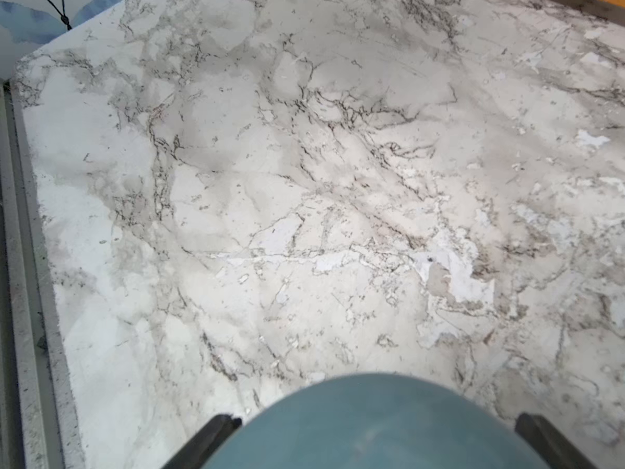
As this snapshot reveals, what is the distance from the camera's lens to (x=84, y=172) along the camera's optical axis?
284 mm

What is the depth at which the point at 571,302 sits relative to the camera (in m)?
0.125

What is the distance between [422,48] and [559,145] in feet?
0.378

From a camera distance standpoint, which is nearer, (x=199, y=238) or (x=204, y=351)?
(x=204, y=351)

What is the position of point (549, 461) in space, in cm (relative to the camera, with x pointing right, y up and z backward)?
(5.0, -4.5, -6.6)

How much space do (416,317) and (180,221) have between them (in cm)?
15.0

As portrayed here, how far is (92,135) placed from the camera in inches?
12.08

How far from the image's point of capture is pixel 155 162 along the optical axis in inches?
10.33

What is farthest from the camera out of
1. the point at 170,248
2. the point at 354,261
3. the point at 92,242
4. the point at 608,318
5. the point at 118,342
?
the point at 92,242

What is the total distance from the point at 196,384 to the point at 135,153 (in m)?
0.175

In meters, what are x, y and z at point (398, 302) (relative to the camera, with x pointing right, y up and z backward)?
(0.039, -0.028, -0.152)

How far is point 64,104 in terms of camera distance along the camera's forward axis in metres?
0.347

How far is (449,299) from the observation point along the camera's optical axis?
14.4 centimetres

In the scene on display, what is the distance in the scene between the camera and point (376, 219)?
17.7 cm

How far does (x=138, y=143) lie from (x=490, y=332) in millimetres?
265

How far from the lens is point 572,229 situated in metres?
0.139

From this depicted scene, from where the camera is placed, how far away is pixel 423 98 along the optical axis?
208mm

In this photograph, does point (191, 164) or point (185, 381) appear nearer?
point (185, 381)

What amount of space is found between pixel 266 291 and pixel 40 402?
0.474 ft

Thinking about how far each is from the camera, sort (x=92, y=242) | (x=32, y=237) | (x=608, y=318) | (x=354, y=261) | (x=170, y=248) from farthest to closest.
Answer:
1. (x=32, y=237)
2. (x=92, y=242)
3. (x=170, y=248)
4. (x=354, y=261)
5. (x=608, y=318)

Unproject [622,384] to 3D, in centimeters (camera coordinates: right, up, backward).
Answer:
(10.9, -4.9, -10.7)

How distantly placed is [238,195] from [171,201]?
0.047 metres

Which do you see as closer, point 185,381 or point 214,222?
point 185,381
